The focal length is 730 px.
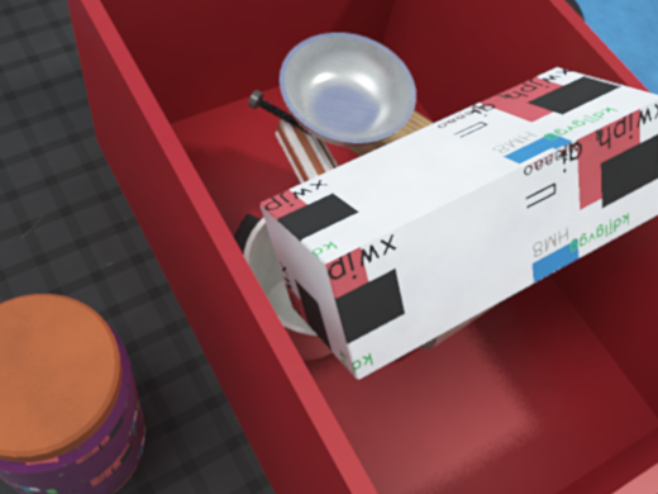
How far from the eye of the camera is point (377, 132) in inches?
16.72

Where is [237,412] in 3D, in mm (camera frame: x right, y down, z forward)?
(-57, 102, 450)

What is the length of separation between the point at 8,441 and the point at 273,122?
333 millimetres

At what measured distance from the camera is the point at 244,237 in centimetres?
50.6

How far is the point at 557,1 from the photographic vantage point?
17.20 inches

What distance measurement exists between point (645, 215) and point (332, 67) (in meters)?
0.196

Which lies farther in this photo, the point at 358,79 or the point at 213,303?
the point at 358,79

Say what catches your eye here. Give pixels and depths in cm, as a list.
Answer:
- box (466, 213): 32.2 cm
- bowl (347, 89): 44.2 cm
- jar (47, 400): 32.1 cm
- bolt (275, 110): 45.0 cm

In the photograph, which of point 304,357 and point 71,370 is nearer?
point 71,370

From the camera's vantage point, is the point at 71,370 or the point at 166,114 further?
the point at 166,114

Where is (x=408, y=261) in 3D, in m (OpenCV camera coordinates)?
(0.034, 0.006, 0.318)

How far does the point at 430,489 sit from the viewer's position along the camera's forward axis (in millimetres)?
455

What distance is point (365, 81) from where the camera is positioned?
444mm

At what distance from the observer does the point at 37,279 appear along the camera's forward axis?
0.484m

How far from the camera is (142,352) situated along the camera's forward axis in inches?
18.55

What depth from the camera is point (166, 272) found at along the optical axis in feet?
1.603

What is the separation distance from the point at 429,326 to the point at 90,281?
0.257 meters

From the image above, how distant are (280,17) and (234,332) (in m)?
0.262
